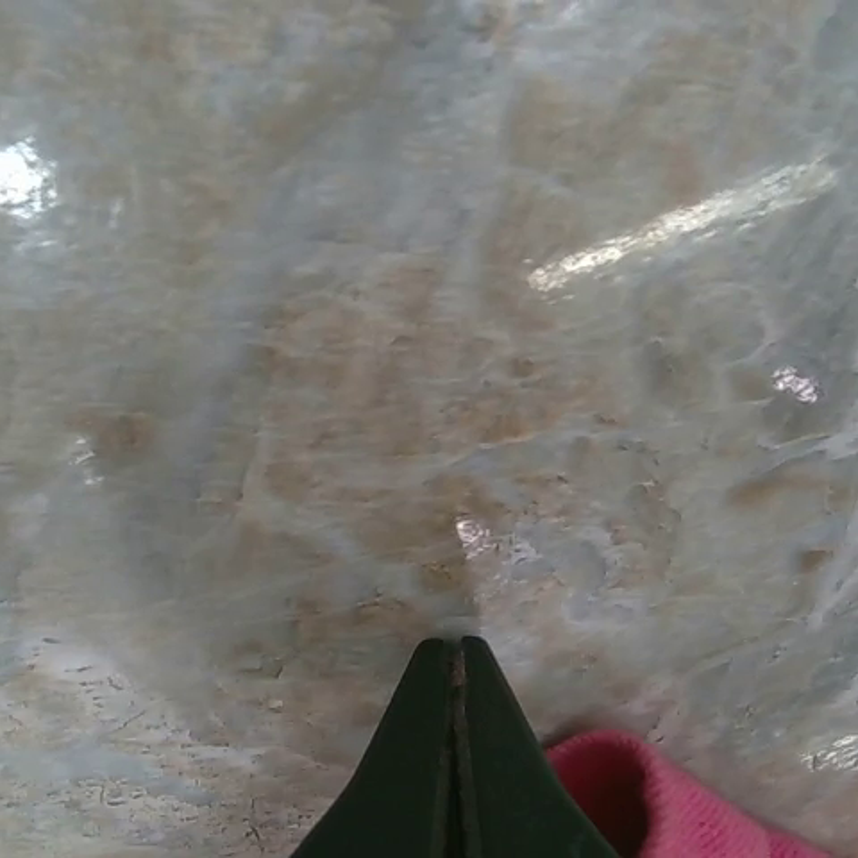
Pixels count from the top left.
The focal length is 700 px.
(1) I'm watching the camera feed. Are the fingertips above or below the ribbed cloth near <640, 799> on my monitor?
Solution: The fingertips appear above the ribbed cloth near <640, 799> in the picture.
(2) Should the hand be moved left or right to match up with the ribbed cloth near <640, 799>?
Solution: Right, no doubt.
